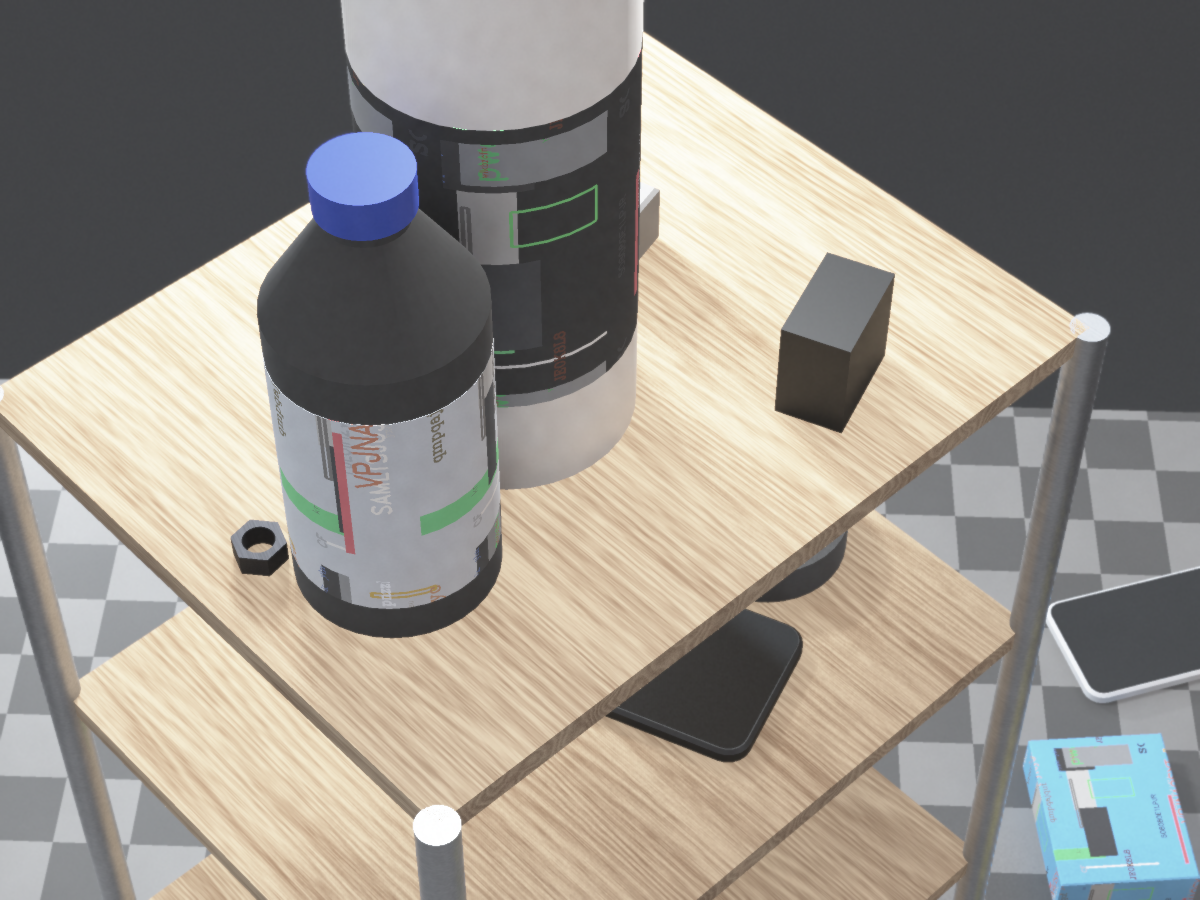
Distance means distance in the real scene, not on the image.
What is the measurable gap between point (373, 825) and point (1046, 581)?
0.277 meters

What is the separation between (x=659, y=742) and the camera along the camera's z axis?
3.108 ft

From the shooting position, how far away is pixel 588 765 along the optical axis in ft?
3.084

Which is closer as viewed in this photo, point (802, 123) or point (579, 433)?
point (579, 433)

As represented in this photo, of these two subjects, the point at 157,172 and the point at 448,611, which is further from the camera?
the point at 157,172

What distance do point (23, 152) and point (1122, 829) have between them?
6.339 feet

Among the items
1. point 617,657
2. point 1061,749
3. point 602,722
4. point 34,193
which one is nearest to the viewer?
point 617,657

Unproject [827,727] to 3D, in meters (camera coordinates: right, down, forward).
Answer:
(0.088, 0.108, 0.952)

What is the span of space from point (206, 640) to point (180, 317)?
170mm

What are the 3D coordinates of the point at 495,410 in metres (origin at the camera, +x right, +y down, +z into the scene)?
(-0.031, -0.012, 0.736)

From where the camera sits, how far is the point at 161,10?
3.067 m

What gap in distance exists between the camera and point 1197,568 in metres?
1.444

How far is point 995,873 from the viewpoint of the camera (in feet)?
4.309

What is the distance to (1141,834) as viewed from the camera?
1.300m

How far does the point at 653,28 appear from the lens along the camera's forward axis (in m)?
3.044

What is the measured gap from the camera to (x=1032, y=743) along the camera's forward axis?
1.339 metres

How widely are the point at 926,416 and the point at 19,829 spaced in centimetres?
69.2
